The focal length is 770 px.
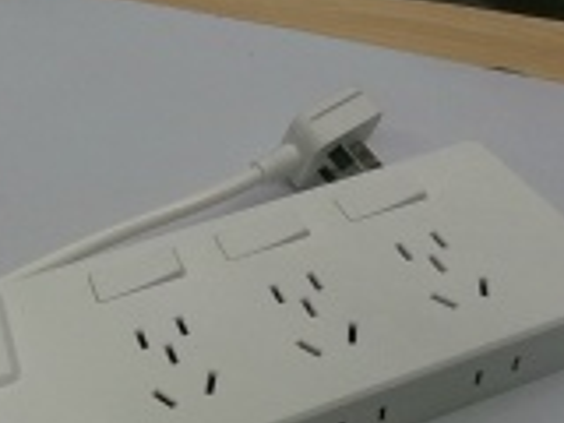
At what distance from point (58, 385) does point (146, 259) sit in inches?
2.14

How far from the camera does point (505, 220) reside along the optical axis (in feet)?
0.86

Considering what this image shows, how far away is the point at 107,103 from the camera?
0.37 m

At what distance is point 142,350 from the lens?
8.65 inches

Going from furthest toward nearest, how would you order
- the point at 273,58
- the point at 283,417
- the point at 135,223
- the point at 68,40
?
1. the point at 68,40
2. the point at 273,58
3. the point at 135,223
4. the point at 283,417

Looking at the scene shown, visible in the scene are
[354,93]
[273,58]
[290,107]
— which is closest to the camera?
[354,93]

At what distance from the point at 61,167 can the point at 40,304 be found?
4.31 inches

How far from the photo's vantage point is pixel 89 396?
0.21m

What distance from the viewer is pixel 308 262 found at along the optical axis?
247mm

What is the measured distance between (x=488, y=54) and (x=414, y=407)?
10.16 inches

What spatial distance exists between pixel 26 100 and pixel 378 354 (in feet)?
0.78

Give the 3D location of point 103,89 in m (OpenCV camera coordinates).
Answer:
(-0.089, -0.061, 0.377)

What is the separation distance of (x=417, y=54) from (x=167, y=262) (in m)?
0.24

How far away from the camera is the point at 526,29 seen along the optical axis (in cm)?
44.8

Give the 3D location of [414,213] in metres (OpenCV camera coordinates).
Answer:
(0.043, 0.001, 0.264)

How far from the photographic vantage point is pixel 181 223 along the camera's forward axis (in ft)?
0.98

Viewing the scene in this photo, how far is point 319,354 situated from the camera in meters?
0.22

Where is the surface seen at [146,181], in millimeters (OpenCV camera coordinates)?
(-58, -13, 321)

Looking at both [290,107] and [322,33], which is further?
[322,33]

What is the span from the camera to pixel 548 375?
0.24 meters

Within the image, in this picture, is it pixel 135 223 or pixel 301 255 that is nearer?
pixel 301 255

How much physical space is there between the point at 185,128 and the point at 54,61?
0.334ft

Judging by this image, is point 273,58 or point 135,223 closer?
point 135,223
